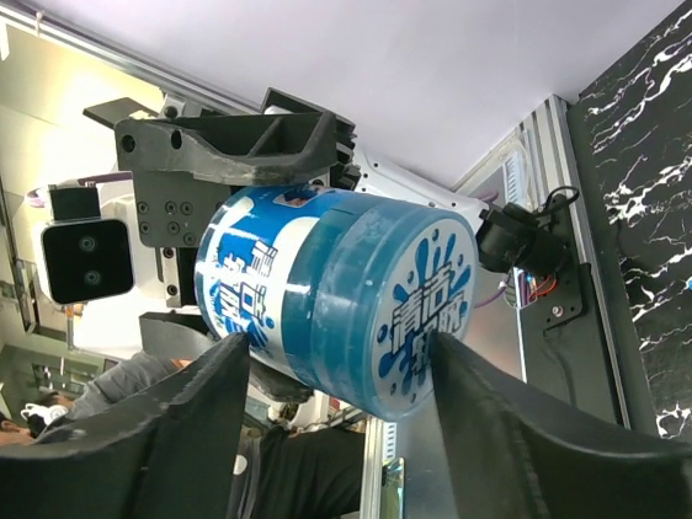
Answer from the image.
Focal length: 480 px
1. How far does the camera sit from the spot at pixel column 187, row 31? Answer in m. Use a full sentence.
The estimated depth of the spot at pixel column 187, row 31 from the camera is 0.788 meters.
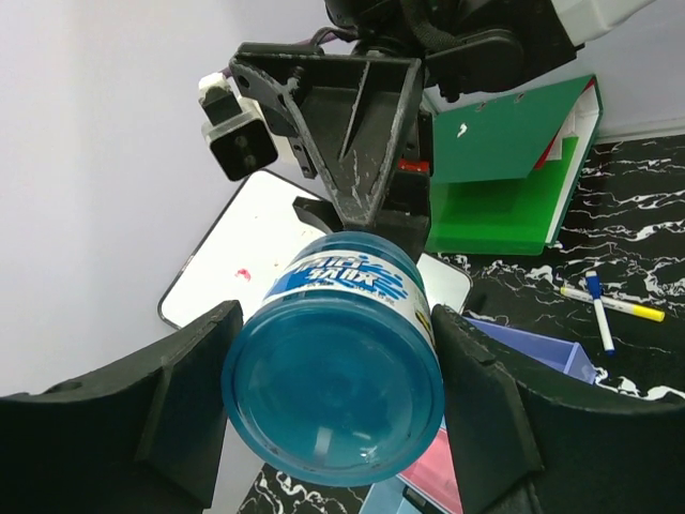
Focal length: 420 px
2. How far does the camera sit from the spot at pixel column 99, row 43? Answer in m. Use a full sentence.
The estimated depth of the spot at pixel column 99, row 43 from the camera is 0.559 meters.
